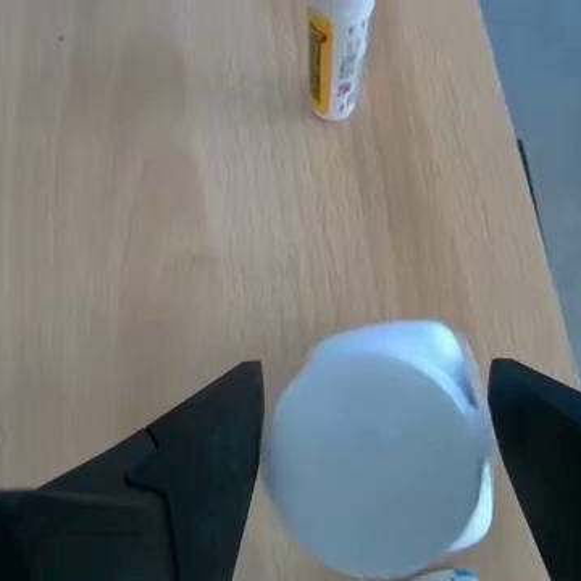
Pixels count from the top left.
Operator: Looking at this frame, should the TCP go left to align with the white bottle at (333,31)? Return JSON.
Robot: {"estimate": true}
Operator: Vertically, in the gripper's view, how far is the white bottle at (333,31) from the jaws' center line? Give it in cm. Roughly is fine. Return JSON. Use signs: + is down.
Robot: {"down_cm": -7}
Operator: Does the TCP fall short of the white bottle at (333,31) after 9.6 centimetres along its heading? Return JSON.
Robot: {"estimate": false}
